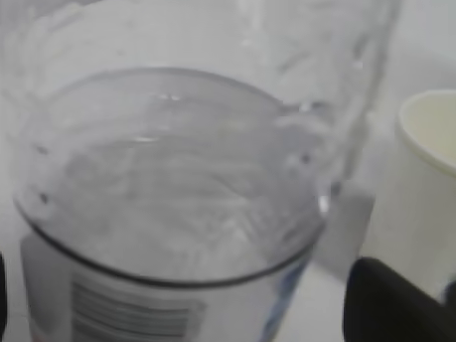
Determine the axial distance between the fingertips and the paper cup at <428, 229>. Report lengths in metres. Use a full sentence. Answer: The approach-axis offset between the TCP and the paper cup at <428, 229> is 0.064 m.
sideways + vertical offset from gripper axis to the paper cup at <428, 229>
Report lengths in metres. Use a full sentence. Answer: The alignment correction needed for the paper cup at <428, 229> in the gripper's frame is 0.095 m right and 0.024 m down.
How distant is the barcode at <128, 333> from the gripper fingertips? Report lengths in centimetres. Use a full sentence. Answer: The separation between the fingertips and the barcode at <128, 333> measures 3.8 cm.
